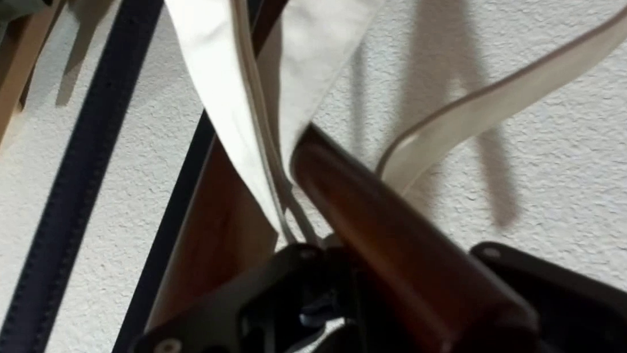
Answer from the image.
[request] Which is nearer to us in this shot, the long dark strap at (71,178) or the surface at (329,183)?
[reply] The surface at (329,183).
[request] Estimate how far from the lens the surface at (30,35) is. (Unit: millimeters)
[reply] 575 millimeters.
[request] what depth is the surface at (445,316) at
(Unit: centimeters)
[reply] 8 centimeters.
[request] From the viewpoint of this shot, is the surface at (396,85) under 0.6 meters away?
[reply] Yes.
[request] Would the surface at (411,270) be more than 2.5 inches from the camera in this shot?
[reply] Yes.
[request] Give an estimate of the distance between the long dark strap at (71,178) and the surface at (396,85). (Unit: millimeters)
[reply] 332 millimeters.
